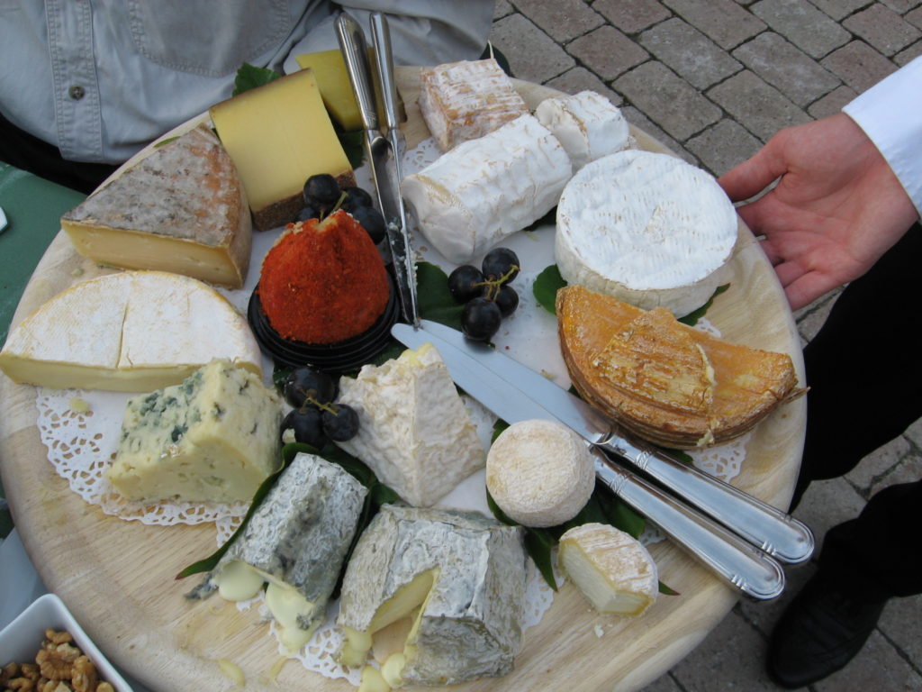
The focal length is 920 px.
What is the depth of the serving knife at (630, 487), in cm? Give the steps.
Edges: (390, 329), (781, 591)
Actual size parallel to the image plane ≈ 25.2 cm
Size in pixels = √((781 − 390)² + (591 − 329)²) = 471 px
Distance from the camera = focal length × actual size / size in pixels = 920 × 25.2 / 471 = 49.2 cm
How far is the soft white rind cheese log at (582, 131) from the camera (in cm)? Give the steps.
Edges: (534, 113), (631, 143)
Actual size parallel to the image plane ≈ 6.8 cm
Size in pixels = √((631 − 534)² + (143 − 113)²) = 102 px
Distance from the camera = focal length × actual size / size in pixels = 920 × 6.8 / 102 = 61.3 cm
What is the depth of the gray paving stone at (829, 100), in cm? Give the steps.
Edges: (810, 116), (853, 90)
Actual size parallel to the image plane ≈ 5.8 cm
Size in pixels = √((853 − 810)² + (116 − 90)²) = 50 px
Distance from the camera = focal length × actual size / size in pixels = 920 × 5.8 / 50 = 106.7 cm
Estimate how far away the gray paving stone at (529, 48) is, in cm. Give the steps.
Edges: (497, 21), (554, 78)
Actual size parallel to the image plane ≈ 9.9 cm
Size in pixels = √((554 − 497)² + (78 − 21)²) = 81 px
Distance from the camera = focal length × actual size / size in pixels = 920 × 9.9 / 81 = 112.4 cm
